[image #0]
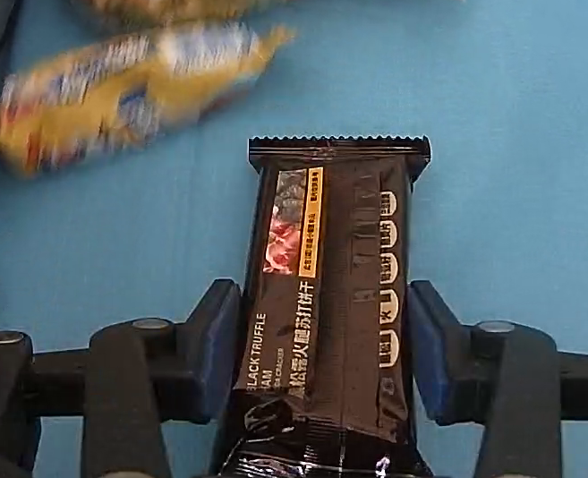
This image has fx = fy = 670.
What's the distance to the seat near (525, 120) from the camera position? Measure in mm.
254

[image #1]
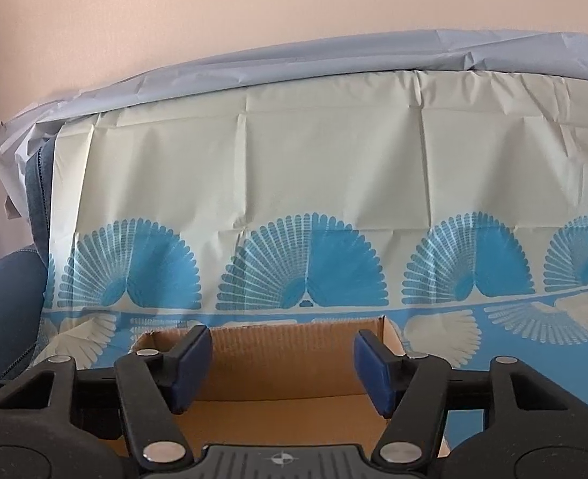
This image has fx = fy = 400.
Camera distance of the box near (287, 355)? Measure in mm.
437

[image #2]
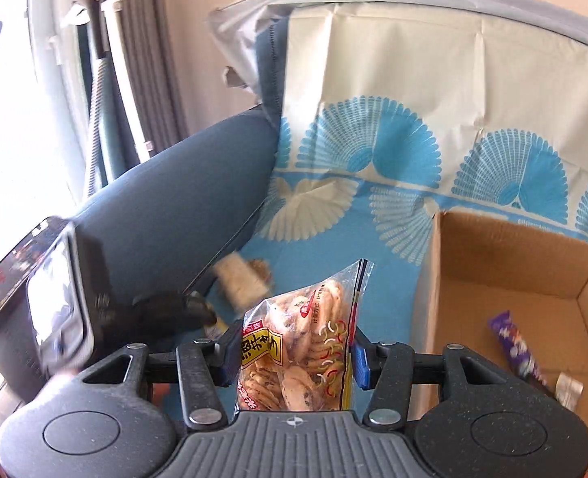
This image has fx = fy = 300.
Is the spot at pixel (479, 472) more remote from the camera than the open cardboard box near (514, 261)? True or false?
False

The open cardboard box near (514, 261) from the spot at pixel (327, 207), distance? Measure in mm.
317

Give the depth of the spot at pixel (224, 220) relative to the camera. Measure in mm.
451

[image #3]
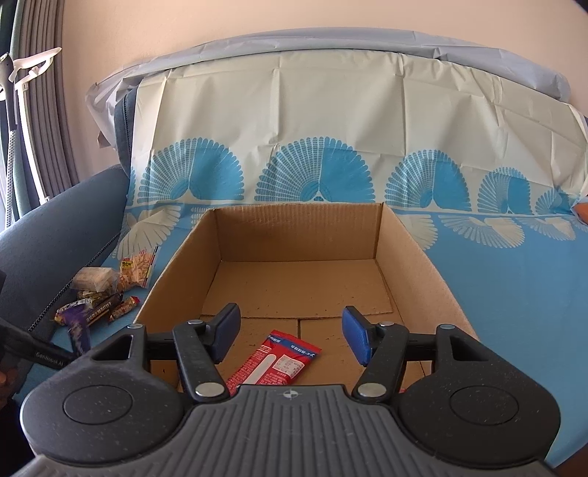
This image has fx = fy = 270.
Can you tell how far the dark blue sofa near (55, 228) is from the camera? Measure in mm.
381

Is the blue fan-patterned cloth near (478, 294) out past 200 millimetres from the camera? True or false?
True

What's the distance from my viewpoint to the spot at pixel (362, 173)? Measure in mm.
617

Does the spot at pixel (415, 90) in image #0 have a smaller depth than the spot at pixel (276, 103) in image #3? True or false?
True

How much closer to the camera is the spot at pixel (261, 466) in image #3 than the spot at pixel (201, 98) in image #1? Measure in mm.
667

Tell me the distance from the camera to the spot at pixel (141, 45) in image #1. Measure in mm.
807

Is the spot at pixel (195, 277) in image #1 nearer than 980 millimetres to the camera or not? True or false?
True

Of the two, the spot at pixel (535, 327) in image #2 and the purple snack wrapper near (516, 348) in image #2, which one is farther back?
spot at pixel (535, 327) in image #2

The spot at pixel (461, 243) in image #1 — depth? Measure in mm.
660

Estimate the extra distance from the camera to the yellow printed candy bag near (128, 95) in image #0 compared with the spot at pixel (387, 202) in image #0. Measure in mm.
43

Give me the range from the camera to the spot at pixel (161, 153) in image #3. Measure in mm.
582

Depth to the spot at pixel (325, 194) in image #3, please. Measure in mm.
619

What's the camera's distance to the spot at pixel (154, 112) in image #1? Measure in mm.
703

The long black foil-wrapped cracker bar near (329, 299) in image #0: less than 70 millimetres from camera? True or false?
False

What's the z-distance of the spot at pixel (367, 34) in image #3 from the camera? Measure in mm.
597

